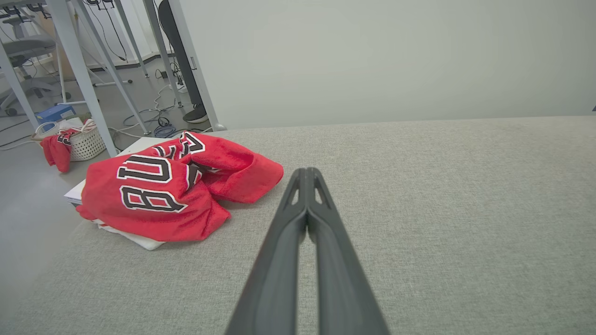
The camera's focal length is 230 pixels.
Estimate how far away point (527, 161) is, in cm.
31.1
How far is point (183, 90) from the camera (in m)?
1.749
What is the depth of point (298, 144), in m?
0.397
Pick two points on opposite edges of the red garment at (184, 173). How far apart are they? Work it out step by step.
True span: about 12.1 cm
Edges: (166, 241), (195, 133)
Span in pixels = sqrt((195 - 166)^2 + (241 - 133)^2) = 112 px
